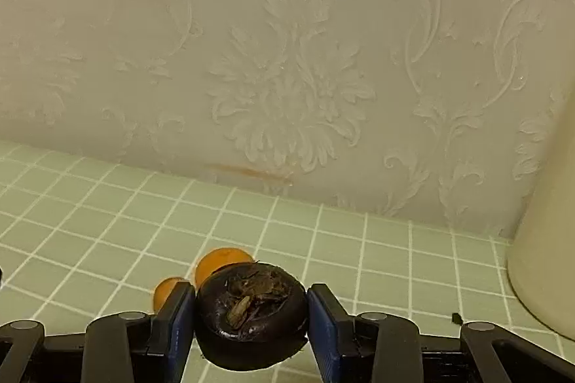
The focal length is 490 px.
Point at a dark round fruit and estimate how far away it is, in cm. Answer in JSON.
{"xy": [250, 308], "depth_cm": 13.2}
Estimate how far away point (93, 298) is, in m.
0.298
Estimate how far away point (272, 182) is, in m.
0.444
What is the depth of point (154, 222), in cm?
37.5
